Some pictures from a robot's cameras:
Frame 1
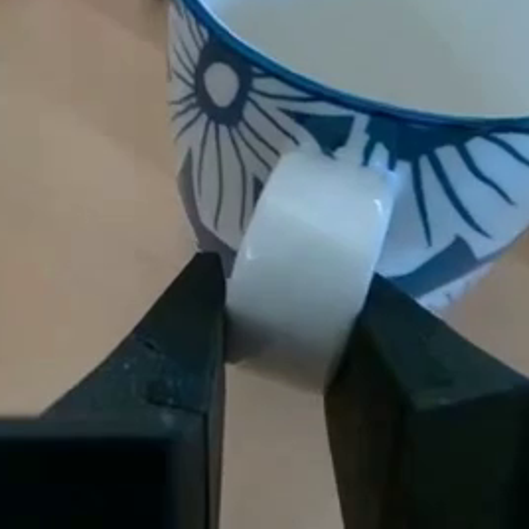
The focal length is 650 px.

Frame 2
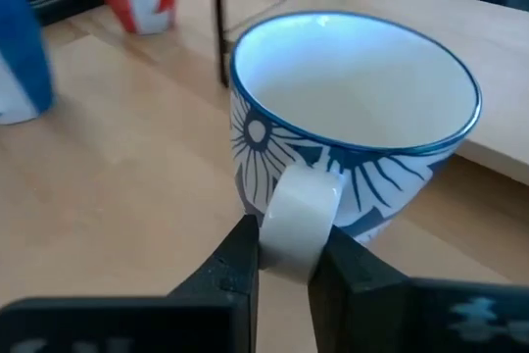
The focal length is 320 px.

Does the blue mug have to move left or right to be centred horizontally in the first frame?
left
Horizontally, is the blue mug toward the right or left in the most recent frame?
right
